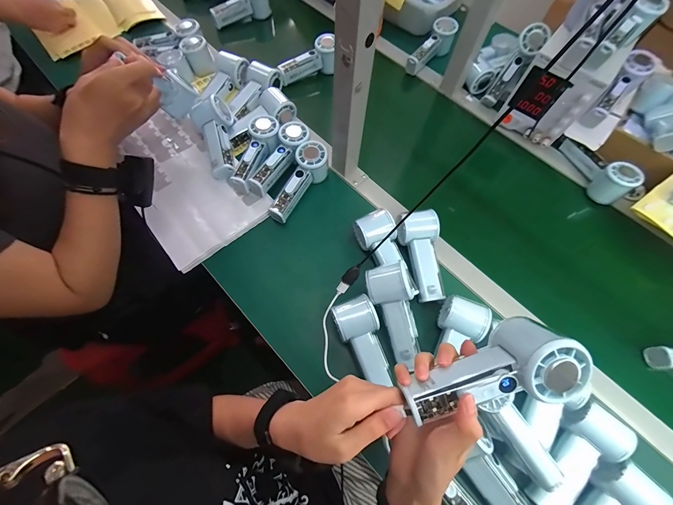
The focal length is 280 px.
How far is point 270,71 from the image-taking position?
0.596 m

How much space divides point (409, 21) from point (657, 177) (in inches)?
25.16

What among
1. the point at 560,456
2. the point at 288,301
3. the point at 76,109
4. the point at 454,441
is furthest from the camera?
the point at 288,301

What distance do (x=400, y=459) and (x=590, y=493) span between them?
0.297m

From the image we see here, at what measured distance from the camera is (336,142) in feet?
1.656

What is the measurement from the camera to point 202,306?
0.675 metres

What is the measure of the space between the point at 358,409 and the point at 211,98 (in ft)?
1.821

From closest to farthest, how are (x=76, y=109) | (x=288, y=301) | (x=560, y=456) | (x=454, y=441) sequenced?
(x=454, y=441) < (x=76, y=109) < (x=560, y=456) < (x=288, y=301)

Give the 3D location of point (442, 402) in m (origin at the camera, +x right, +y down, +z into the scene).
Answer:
(0.092, 0.130, 0.245)

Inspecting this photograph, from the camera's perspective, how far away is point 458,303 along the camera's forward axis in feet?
1.353

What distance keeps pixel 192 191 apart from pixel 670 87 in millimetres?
983

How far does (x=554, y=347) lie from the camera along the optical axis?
22.8cm

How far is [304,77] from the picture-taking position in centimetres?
67.1

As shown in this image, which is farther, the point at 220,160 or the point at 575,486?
the point at 220,160

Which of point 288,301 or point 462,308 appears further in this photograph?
point 288,301

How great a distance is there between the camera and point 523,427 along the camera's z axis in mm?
379

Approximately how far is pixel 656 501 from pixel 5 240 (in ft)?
2.674

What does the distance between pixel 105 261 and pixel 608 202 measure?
0.877 metres

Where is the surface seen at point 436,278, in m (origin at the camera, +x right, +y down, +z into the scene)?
(0.160, 0.042, 0.451)

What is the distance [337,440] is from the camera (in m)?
0.243

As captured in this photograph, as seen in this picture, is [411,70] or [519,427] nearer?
[519,427]

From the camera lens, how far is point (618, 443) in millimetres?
351

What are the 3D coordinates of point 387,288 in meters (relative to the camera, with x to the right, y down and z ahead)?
(0.072, 0.051, 0.400)
